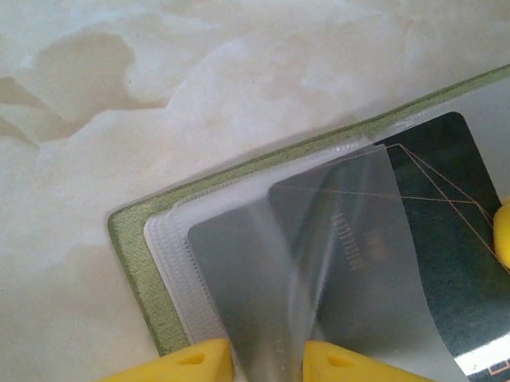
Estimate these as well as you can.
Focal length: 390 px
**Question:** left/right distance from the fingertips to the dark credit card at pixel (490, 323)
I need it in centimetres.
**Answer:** 6.9 centimetres right

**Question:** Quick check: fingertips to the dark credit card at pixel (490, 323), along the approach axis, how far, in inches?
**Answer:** 0.9 inches

